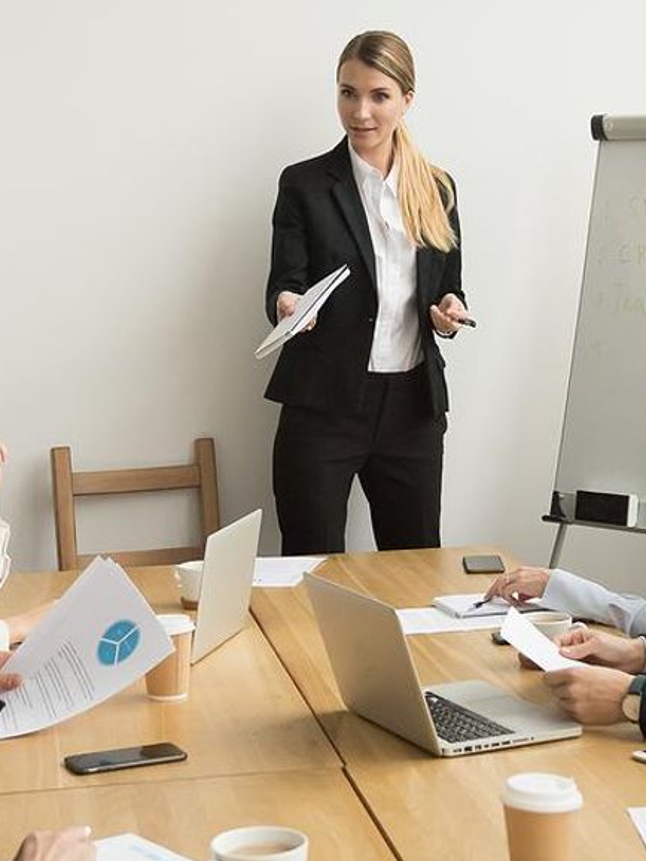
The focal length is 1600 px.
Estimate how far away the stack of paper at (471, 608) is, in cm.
298.6
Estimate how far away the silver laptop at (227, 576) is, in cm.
276.4
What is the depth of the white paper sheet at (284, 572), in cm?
336.7
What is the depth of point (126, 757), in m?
2.211
